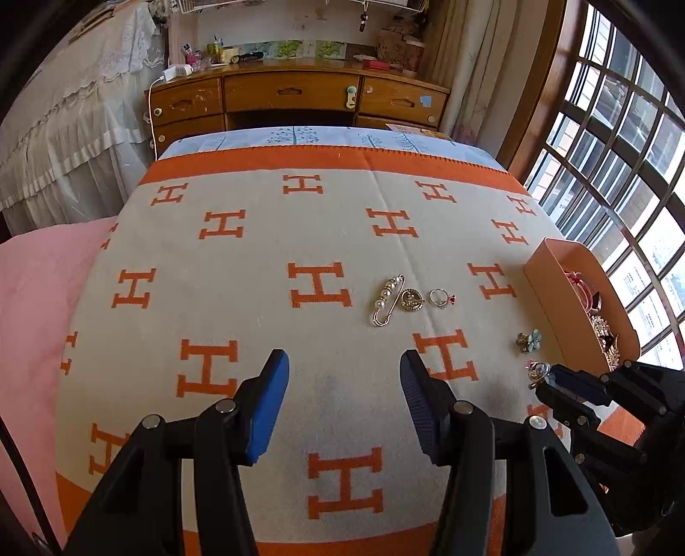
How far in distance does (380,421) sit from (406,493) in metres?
0.054

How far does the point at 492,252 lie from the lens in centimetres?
26.1

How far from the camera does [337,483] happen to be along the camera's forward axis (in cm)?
12.8

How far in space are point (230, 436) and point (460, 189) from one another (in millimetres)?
389

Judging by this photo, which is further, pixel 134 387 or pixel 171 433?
pixel 134 387

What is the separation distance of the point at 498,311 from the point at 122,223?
428 millimetres

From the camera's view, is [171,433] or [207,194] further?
[207,194]

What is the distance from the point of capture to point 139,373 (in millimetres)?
148

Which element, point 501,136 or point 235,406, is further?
point 501,136

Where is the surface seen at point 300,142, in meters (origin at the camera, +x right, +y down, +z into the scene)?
(-0.065, -0.235, 0.369)

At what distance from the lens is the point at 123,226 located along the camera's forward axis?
0.230 metres

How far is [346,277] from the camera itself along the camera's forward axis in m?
0.218

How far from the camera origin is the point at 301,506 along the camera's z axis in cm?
11.6

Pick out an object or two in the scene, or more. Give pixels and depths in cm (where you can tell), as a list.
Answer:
- wooden desk (296, 92): 73.3 cm
- window (621, 150)
- earring (537, 372): 15.6 cm
- pink box (544, 278): 22.0 cm
- pearl pin (384, 299): 20.2 cm
- gold pendant (412, 300): 20.9 cm

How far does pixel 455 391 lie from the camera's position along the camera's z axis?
168mm

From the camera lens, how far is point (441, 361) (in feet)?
0.597

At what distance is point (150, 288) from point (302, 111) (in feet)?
2.988

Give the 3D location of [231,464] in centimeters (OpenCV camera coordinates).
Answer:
(-2.9, 4.6, 5.4)
